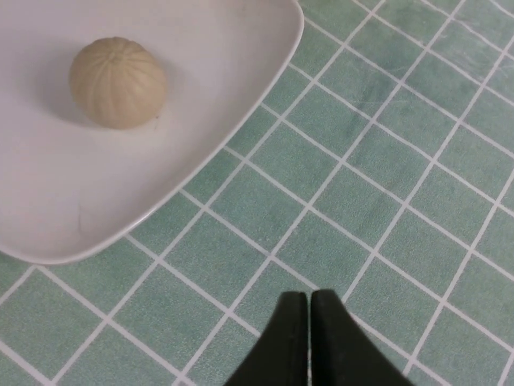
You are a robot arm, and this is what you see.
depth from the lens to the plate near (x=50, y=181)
Depth: 27.6 centimetres.
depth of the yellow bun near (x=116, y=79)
Depth: 26.3 centimetres.
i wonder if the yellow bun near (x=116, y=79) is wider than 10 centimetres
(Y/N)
N
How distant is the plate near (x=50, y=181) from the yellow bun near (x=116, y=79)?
approx 7.0 centimetres
